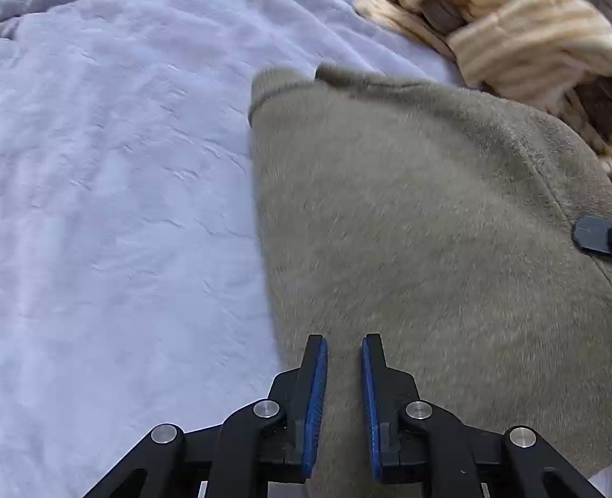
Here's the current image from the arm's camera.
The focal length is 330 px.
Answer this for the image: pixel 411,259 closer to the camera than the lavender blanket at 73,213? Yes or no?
Yes
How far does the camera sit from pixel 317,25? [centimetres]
Around 29.3 centimetres
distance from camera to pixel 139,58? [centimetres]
Around 23.5 centimetres
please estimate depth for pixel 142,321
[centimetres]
Around 16.1 centimetres
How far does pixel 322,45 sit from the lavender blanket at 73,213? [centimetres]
Around 25.9 centimetres
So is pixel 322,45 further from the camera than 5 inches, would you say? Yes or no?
Yes
